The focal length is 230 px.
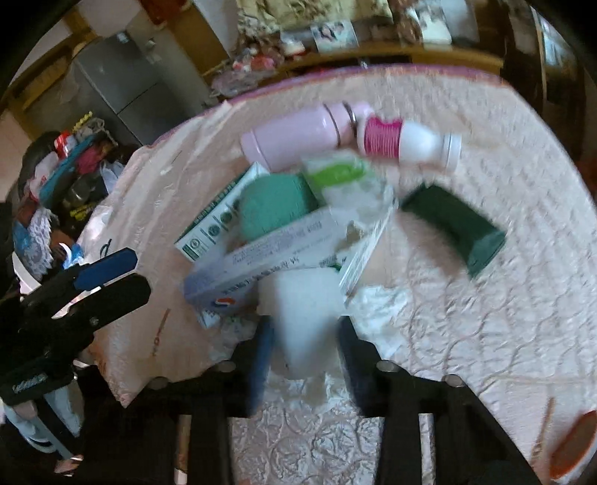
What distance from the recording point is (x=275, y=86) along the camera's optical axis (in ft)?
1.796

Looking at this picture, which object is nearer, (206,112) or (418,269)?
(418,269)

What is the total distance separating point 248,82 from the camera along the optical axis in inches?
41.28

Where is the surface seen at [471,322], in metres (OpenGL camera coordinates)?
(0.119, -0.040, -0.124)

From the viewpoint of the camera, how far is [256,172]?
0.214 m

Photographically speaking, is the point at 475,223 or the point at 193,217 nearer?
the point at 475,223

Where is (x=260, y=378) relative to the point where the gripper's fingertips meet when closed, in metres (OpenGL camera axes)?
(-0.016, -0.007, 0.050)

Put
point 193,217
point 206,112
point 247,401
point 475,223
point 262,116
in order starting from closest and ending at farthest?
point 247,401 → point 475,223 → point 193,217 → point 262,116 → point 206,112

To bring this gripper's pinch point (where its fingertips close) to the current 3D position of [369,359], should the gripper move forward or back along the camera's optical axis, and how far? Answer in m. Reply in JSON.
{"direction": "back", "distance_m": 0.046}

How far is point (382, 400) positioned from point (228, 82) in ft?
5.312

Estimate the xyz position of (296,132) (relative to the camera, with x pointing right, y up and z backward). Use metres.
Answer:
(-0.004, 0.147, -0.224)

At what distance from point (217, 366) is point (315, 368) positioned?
0.194ft

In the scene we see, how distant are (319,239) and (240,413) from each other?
0.296ft

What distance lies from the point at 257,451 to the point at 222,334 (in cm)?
9.8

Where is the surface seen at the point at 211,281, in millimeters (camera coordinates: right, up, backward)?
(-54, -10, -133)

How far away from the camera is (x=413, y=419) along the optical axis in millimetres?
49

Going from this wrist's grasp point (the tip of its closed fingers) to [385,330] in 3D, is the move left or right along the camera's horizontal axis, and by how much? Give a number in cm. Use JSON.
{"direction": "right", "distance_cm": 5.5}

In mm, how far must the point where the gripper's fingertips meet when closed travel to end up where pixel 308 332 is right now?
14

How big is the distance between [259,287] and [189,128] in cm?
77.0

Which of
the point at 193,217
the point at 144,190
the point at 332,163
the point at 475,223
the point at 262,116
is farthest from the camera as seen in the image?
the point at 144,190

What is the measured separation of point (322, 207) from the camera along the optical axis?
0.160 metres

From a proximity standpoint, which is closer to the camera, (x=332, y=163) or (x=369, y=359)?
(x=369, y=359)

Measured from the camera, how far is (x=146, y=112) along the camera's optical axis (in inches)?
44.82

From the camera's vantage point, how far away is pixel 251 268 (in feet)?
0.410

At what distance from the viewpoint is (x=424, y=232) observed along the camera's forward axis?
0.171m

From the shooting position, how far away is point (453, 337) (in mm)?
126

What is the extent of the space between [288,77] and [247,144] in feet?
4.071
